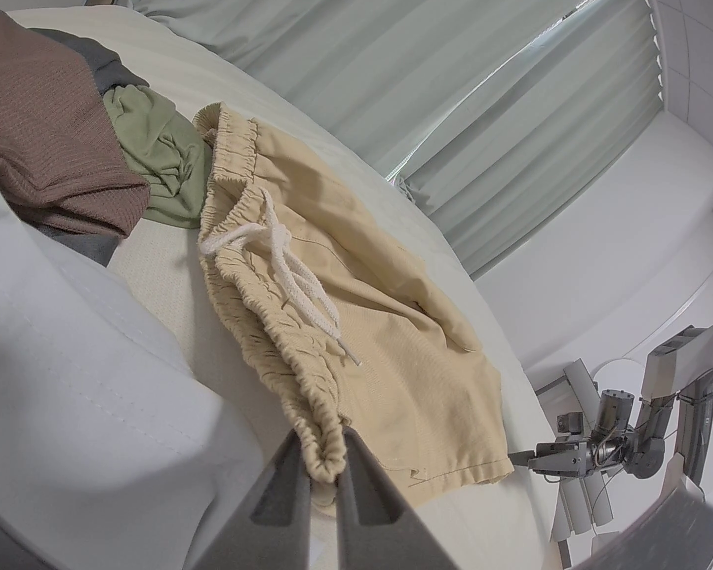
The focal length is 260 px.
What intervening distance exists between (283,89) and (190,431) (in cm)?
118.7

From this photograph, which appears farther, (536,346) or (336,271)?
(536,346)

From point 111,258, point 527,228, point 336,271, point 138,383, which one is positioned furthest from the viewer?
point 527,228

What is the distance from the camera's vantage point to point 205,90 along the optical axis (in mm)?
308

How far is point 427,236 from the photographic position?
3.164ft

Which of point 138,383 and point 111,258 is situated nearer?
point 138,383

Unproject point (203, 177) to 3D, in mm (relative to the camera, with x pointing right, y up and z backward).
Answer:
(-100, 74, -145)

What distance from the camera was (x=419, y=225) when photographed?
3.291 ft

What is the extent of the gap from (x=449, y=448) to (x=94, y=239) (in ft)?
0.896

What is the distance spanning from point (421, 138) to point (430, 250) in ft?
2.436

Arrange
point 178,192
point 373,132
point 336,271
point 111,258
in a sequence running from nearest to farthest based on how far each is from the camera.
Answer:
1. point 111,258
2. point 178,192
3. point 336,271
4. point 373,132

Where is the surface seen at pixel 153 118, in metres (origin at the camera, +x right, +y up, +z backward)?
(-0.133, 0.117, -0.123)

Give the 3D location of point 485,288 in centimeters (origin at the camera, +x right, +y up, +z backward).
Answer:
(113.0, -2.4, -216.0)

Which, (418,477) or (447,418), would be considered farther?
(447,418)

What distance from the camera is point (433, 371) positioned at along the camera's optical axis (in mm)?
219

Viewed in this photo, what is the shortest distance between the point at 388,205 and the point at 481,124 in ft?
3.052

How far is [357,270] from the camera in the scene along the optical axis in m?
0.217

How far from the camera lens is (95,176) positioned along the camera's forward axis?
0.078 m

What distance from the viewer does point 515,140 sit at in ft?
4.146

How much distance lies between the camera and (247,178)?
147mm

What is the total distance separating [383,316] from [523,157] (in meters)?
1.742

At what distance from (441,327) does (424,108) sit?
1.189 meters

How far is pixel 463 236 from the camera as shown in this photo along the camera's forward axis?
1.794 metres
